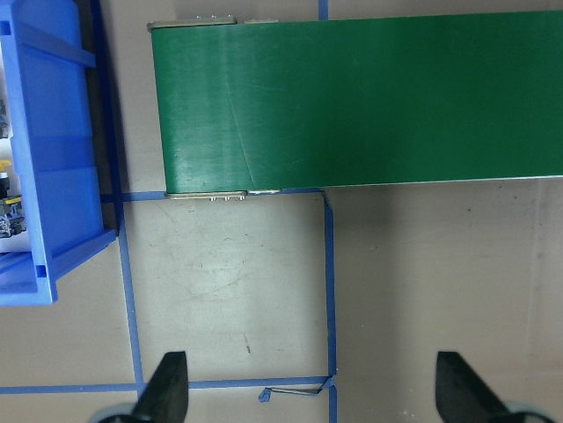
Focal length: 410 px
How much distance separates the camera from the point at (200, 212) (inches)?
~18.4 inches
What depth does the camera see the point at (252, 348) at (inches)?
~19.6 inches
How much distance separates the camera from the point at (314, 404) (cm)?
~51.1 centimeters
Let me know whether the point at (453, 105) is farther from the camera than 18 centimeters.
Yes
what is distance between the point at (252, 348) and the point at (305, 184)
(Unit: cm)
~22.8 centimeters
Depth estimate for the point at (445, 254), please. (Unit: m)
~0.476 meters
